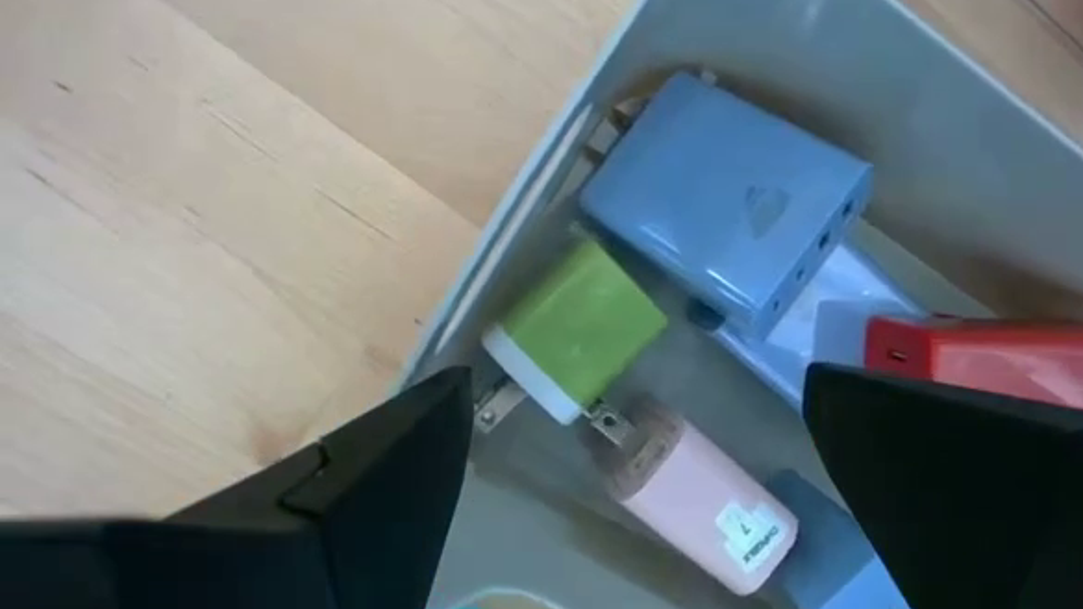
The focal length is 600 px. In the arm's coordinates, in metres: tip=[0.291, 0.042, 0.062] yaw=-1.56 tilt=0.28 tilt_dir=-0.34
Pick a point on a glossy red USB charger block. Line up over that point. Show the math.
Glossy red USB charger block: at (1067, 365)
Going straight down, the gripper lands at: (616, 348)
Gap right in the image ≈ 0.104 m
Gap up in the image ≈ -0.002 m
Image right, in the arm's axes = (cos(yaw), sin(yaw)) = (cos(-1.56), sin(-1.56)) = (0.011, -1.000)
Image up, in the arm's axes = (-sin(yaw), cos(yaw)) = (1.000, 0.011)
Move = gap right · image right + gap up · image up = 0.104 · (0.011, -1.000) + (-0.002) · (1.000, 0.011) = (-0.001, -0.104) m
New position = tip + move = (0.291, 0.042) + (-0.001, -0.104) = (0.290, -0.062) m
Length of the move = √((-0.001)² + (-0.104)²) = 0.104 m
Lined up before moving (within 0.02 m)? 0.104 ≥ 0.02, so no
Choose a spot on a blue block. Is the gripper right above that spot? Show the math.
Blue block: at (722, 189)
Going straight down, the gripper lands at: (616, 348)
Gap right in the image ≈ 0.024 m
Gap up in the image ≈ 0.039 m
Image right, in the arm's axes = (cos(yaw), sin(yaw)) = (cos(-1.56), sin(-1.56)) = (0.011, -1.000)
Image up, in the arm's axes = (-sin(yaw), cos(yaw)) = (1.000, 0.011)
Move = gap right · image right + gap up · image up = 0.024 · (0.011, -1.000) + 0.039 · (1.000, 0.011) = (0.039, -0.024) m
New position = tip + move = (0.291, 0.042) + (0.039, -0.024) = (0.330, 0.018) m
Length of the move = √(0.039² + (-0.024)²) = 0.046 m
Lined up (within 0.02 m)? 0.046 ≥ 0.02, so no
